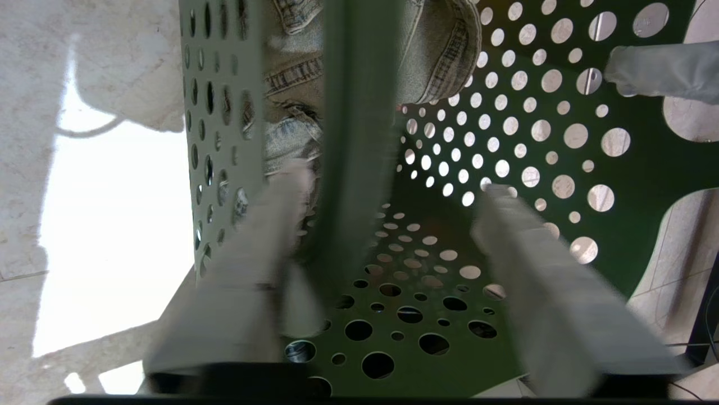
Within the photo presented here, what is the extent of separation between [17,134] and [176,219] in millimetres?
174

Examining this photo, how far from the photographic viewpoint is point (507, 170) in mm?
291

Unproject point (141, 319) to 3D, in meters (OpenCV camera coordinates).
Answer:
(-0.289, 0.149, 0.483)

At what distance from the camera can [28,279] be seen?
415mm

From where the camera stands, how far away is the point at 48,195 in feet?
1.308

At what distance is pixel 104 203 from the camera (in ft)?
1.397

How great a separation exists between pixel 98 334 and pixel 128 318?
0.038 m

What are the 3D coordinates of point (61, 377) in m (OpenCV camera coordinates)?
(-0.377, 0.215, 0.460)

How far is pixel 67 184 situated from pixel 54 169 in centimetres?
2.0

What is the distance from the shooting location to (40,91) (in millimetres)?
367

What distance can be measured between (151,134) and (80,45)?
0.105 metres

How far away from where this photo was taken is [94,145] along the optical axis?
0.403 m

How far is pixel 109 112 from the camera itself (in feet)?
1.313

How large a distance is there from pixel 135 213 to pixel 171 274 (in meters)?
0.094

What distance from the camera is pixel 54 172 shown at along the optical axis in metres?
0.395

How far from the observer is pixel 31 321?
42.8cm

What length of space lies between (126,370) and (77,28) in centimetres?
42.2

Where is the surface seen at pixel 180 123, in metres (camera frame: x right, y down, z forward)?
(-0.214, -0.100, 0.434)
